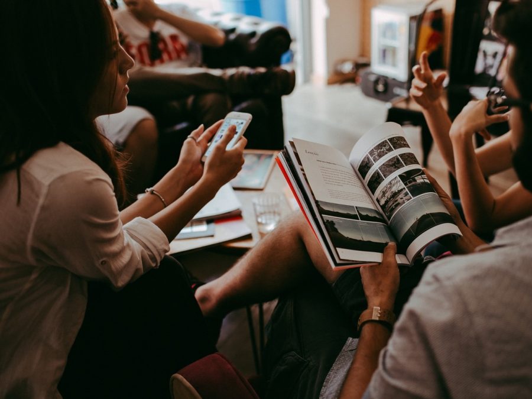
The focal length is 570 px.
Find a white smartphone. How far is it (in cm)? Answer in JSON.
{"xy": [226, 124], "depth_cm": 117.1}
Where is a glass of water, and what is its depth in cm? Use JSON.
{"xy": [268, 211], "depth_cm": 121.5}
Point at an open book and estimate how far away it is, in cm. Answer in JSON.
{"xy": [366, 198], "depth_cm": 94.4}
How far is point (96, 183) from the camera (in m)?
0.763
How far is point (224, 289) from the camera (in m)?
1.096
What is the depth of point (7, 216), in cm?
74.1
